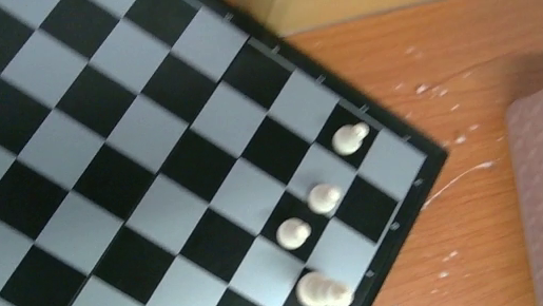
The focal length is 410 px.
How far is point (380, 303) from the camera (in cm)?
25.5
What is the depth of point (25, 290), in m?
0.204
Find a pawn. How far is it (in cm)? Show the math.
Position in the image: (349, 139)
Edge pixels: (341, 128), (359, 147)
Size in pixels = sqrt((359 - 341)^2 + (147 - 128)^2) = 26 px
True size ≈ 1.5 cm
Distance from the camera = focal length * true size / size in pixels = 410 * 1.5 / 26 = 23.7 cm
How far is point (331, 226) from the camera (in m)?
0.236
